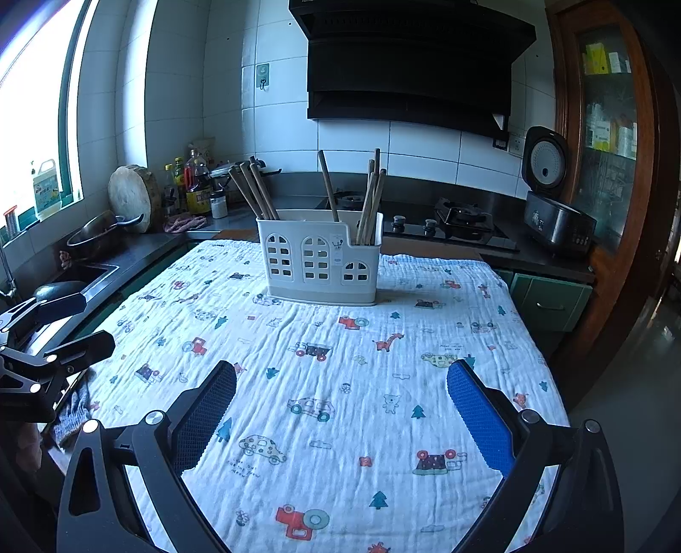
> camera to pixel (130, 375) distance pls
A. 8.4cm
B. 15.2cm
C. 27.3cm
C
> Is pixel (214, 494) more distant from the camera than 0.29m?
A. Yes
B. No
B
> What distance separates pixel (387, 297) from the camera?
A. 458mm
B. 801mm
A
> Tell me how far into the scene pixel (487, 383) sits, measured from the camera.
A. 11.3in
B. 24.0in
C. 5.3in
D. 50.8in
A
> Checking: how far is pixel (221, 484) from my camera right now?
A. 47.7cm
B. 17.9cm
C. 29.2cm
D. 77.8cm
B
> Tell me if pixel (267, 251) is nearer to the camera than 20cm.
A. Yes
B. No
B
